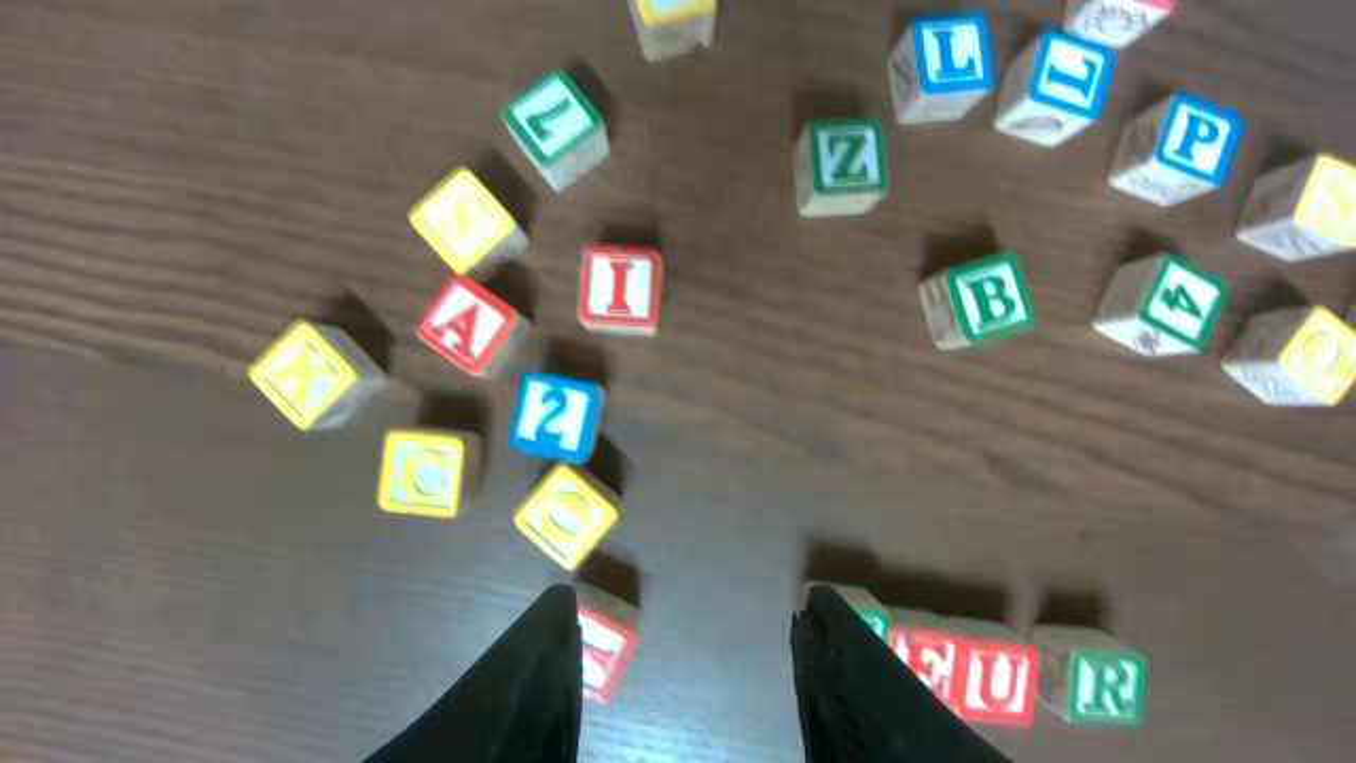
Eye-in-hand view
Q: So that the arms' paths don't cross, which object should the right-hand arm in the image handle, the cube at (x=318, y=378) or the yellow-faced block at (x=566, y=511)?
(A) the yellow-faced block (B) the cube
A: A
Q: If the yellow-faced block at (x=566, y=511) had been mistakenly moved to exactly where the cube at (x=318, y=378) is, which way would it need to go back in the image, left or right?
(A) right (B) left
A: A
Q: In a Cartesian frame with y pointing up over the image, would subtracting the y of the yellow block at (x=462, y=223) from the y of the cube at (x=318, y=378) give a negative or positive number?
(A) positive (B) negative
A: B
